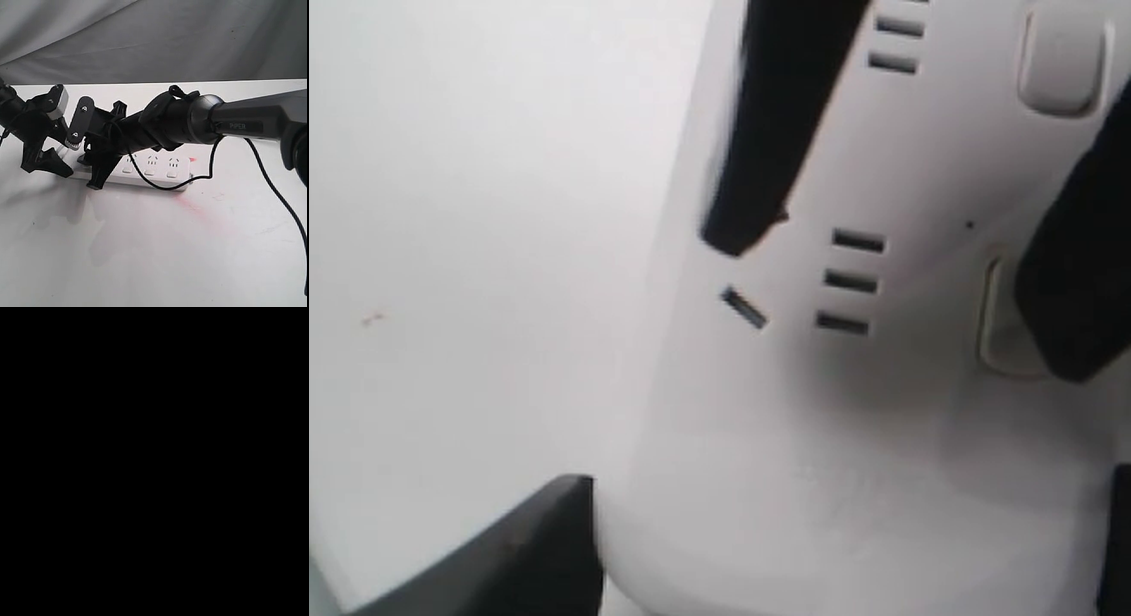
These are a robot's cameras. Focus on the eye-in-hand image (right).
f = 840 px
Horizontal alignment with the end switch at column 988, row 319 requires moving which way, left or right? Reply in plain English. -> Right, judging by the image.
Along the approach direction, how far is the end switch at column 988, row 319 past the fingertips? Give it in centimeters. Reply in plain English. -> Something like 0.8 cm.
